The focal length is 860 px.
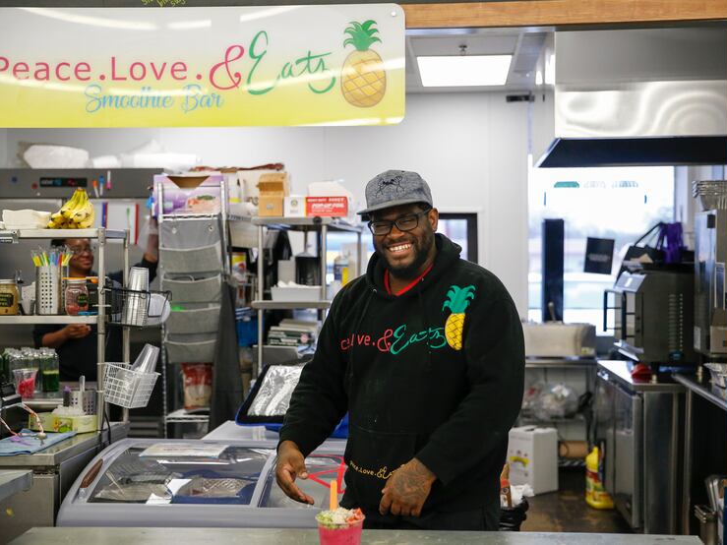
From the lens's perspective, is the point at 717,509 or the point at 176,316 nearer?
the point at 717,509

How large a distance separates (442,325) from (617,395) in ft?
11.3

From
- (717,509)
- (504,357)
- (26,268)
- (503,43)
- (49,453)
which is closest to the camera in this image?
(504,357)

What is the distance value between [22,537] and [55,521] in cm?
87

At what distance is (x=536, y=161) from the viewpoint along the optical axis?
5894 millimetres

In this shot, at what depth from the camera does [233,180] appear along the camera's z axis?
6350mm

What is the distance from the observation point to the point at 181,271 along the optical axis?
18.6 feet

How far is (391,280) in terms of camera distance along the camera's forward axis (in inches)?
103

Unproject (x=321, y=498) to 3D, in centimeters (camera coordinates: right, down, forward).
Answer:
(-15, 80, 308)

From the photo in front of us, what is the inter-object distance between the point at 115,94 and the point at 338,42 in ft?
3.07

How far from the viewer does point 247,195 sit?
6.35 m

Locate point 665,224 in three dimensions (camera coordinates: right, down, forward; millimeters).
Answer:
(2516, -397, 7168)

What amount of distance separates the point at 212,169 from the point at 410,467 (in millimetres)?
4501

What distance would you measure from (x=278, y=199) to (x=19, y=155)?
3.17m

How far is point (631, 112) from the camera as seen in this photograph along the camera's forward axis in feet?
14.9

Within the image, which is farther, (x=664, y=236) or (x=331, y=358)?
(x=664, y=236)

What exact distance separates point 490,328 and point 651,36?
2713 millimetres

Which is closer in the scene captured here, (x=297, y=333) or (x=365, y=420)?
(x=365, y=420)

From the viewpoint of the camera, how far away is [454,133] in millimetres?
8629

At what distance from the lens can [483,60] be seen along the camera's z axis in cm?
724

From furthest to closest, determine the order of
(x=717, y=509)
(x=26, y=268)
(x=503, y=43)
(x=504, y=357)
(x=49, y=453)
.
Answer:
(x=503, y=43) > (x=26, y=268) > (x=717, y=509) > (x=49, y=453) > (x=504, y=357)

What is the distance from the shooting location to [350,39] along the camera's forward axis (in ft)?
11.4

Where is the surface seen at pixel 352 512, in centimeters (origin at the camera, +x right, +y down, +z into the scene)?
(-2, 52, 188)
